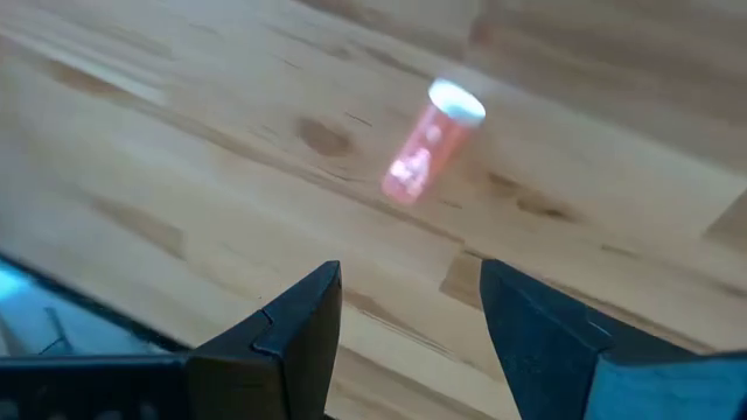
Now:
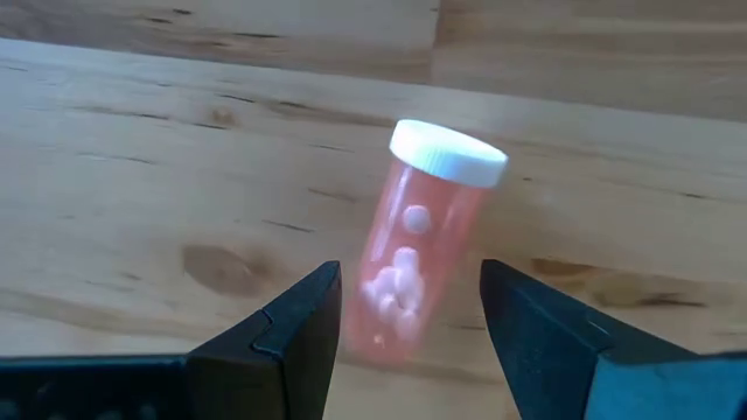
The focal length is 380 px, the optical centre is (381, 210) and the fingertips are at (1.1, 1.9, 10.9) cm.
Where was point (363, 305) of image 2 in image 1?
[394, 173]
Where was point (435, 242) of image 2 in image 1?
[440, 148]
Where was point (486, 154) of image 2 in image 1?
[478, 110]
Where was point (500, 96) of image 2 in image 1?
[497, 81]
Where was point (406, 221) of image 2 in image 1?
[427, 134]
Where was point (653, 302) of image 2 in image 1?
[550, 213]
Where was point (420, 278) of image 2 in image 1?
[427, 166]
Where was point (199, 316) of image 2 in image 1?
[298, 162]
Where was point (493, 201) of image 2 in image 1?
[476, 135]
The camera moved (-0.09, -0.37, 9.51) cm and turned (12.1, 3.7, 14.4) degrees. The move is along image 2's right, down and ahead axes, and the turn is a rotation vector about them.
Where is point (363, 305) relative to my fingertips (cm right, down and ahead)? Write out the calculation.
In image 1: (394, 173)
Lens distortion: small
Corrected for the turn = (394, 173) rotated by (-12.1, -3.7, -14.4) degrees = (370, 254)
Parallax in y = 254 - 305 = -51 px
Pixels from centre = 254 - 210 = 44 px
Depth = (focal length * move down - pixels from centre * move ahead) / parallax = (380 * (-0.37) - 44 * 9.51) / (-51) = (-140.6 - 418.44) / (-51) = -559.04 / (-51) = 11.0 cm
Right of the camera = (x - centre x) * depth / focal length = (363 - 381) * 11.0 / 380 = -0.5 cm
Down from the camera = (y - centre y) * depth / focal length = (305 - 210) * 11.0 / 380 = 2.8 cm
From the fingertips = (right, down, depth) - fingertips = (-0.5, 2.8, 11.0) - (1.1, 1.9, 10.9) = (-1.6, 0.9, 0.1) cm
Between the fingers? yes
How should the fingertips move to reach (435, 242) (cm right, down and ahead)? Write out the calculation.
In image 1: (440, 148)
Lens distortion: small
Corrected for the turn = (440, 148) rotated by (-12.1, -3.7, -14.4) degrees = (408, 219)
Parallax in x = 408 - 435 = -27 px
Pixels from centre = 408 - 381 = 27 px
Depth = (focal length * move right - pixels from centre * move ahead) / parallax = (380 * (-0.09) - 27 * 9.51) / (-27) = (-34.2 - 256.77) / (-27) = -290.97 / (-27) = 10.8 cm
Right of the camera = (x - centre x) * depth / focal length = (435 - 381) * 10.8 / 380 = 1.5 cm
Down from the camera = (y - centre y) * depth / focal length = (242 - 210) * 10.8 / 380 = 0.9 cm
From the fingertips = (right, down, depth) - fingertips = (1.5, 0.9, 10.8) - (1.1, 1.9, 10.9) = (0.4, -1.0, -0.1) cm
Between the fingers? yes
